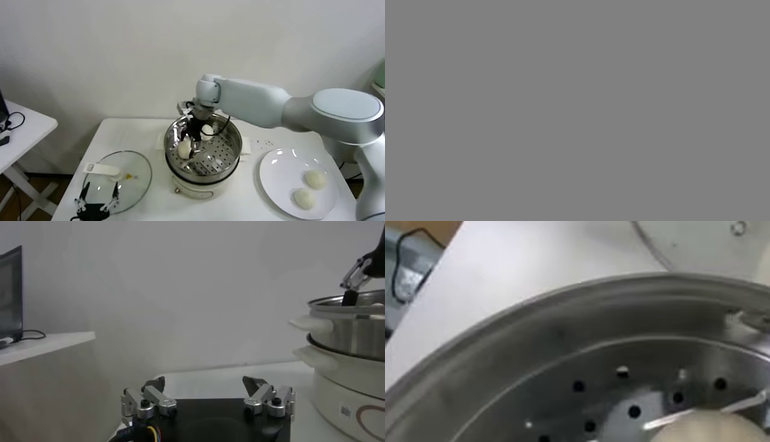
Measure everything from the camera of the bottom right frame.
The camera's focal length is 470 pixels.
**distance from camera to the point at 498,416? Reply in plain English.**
25.5 cm.

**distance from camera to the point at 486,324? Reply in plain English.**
Maybe 19.8 cm.

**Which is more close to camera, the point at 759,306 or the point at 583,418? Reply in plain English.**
That would be the point at 759,306.

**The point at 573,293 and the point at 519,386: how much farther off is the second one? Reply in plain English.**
Roughly 6.1 cm.

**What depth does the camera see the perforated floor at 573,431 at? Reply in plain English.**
I'd say 25.2 cm.

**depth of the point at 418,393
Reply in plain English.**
Somewhere near 19.9 cm.

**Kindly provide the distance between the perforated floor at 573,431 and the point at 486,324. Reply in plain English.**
approx 8.4 cm

